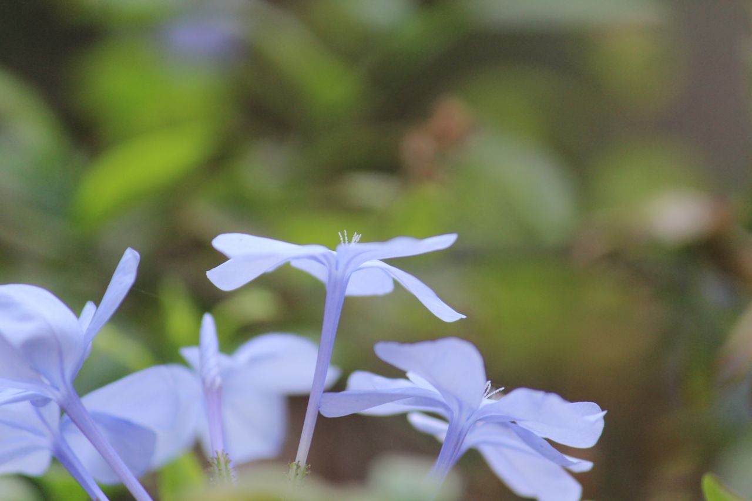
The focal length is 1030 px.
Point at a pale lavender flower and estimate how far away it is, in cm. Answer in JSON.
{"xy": [338, 282], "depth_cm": 13.9}
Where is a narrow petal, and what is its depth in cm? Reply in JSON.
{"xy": [548, 417], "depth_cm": 12.7}
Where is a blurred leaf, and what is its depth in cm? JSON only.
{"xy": [140, 170], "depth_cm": 27.4}
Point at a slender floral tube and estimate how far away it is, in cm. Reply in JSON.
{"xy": [322, 362], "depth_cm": 13.8}
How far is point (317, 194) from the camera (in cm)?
34.0
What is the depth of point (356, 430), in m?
0.329
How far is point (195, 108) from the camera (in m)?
0.385
